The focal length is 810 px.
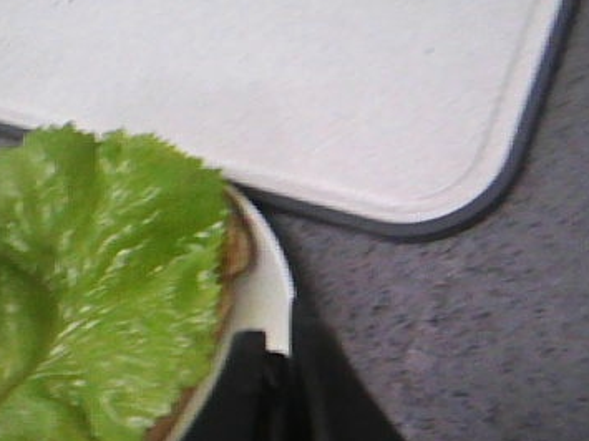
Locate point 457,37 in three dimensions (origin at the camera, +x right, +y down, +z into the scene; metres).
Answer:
(0.070, -0.079, 0.351)

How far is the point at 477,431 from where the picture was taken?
289mm

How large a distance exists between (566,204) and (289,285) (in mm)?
111

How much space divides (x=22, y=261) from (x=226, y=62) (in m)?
0.135

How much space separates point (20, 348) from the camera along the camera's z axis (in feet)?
0.941

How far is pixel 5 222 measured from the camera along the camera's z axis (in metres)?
0.302

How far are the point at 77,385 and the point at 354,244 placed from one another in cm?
11.8

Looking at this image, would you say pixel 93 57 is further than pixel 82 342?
Yes

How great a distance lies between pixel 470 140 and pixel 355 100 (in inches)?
2.06

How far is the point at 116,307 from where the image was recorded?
0.289 meters

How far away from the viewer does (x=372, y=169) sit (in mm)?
333

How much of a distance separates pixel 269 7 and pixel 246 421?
1.048 feet

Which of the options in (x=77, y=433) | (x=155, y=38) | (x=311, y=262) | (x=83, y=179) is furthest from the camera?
(x=155, y=38)

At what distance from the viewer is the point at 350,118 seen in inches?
13.61

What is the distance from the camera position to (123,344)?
0.283m

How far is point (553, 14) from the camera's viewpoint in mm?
344

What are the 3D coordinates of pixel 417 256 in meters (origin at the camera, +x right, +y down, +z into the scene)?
(0.048, 0.014, 0.320)

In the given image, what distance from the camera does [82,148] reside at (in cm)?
30.9

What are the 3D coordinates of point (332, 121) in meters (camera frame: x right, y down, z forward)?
(0.016, -0.042, 0.347)

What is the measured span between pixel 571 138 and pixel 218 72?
0.156 meters

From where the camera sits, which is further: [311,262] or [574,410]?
[311,262]

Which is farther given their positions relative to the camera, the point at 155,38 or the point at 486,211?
the point at 155,38

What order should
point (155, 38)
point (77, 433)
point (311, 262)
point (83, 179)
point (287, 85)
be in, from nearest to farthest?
1. point (77, 433)
2. point (83, 179)
3. point (311, 262)
4. point (287, 85)
5. point (155, 38)
